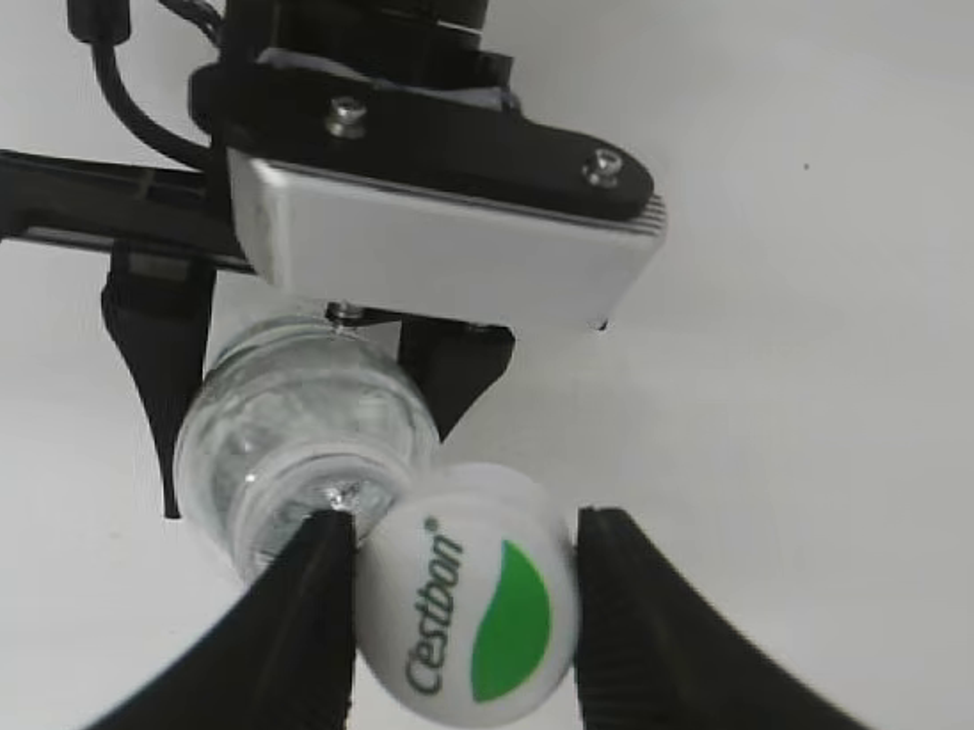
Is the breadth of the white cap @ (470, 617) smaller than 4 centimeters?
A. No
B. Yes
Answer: B
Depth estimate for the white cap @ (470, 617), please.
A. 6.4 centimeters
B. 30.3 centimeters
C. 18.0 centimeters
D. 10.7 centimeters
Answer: D
